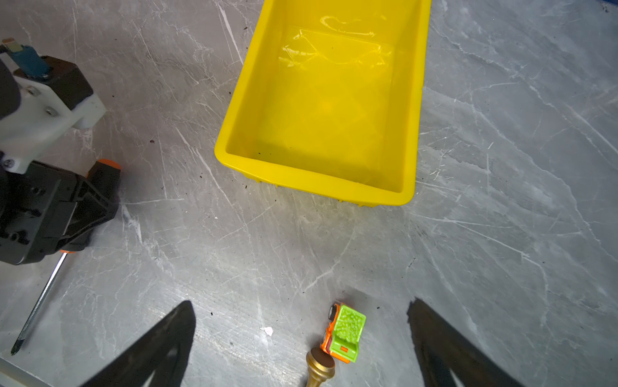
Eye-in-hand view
- Quick one: depth of the spot at pixel [72, 180]? [centimetres] Digits only.
= 17.9
- Looking at this photo, what's the depth of the orange-green block located at [344, 332]? [centimetres] Digits only.
= 20.3
- Please determine whether the spot at pixel [478, 363] is closer to the camera than the spot at pixel [550, 374].
= Yes.
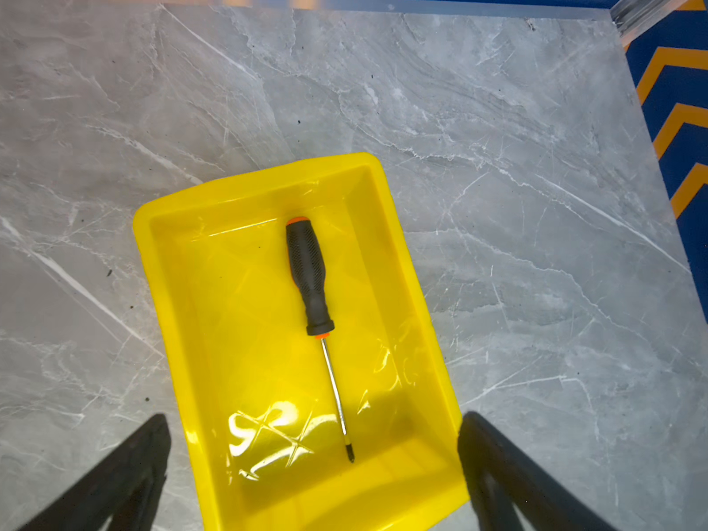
- Quick one: depth of the screwdriver located at [306, 275]? [centimetres] Digits only.
= 24.8
- Looking at this photo, what's the depth of the spot at pixel [68, 306]? [centimetres] Digits only.
= 21.8
- Please determine whether the yellow bin located at [153, 262] is closer to the camera than the spot at pixel [429, 71].
= Yes.
